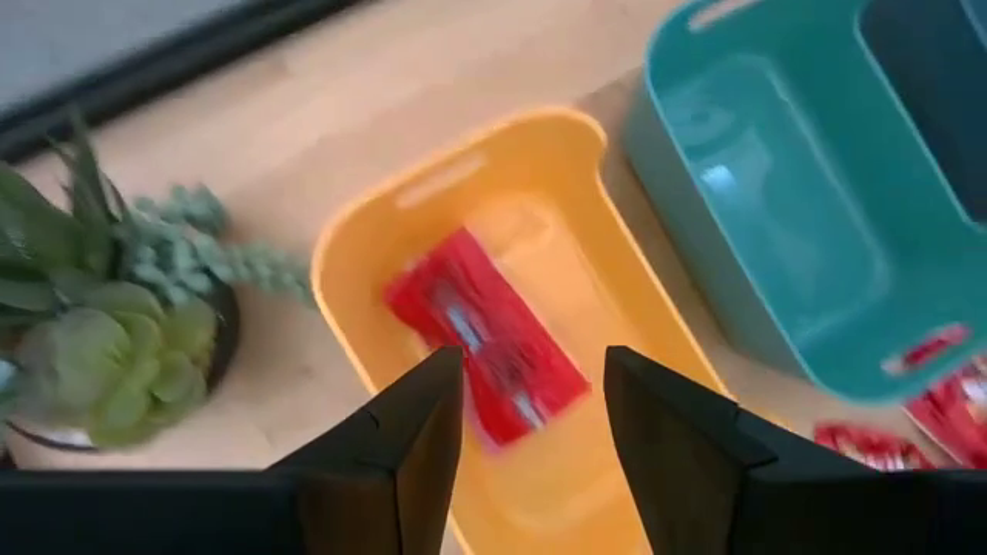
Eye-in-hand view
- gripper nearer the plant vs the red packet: red packet
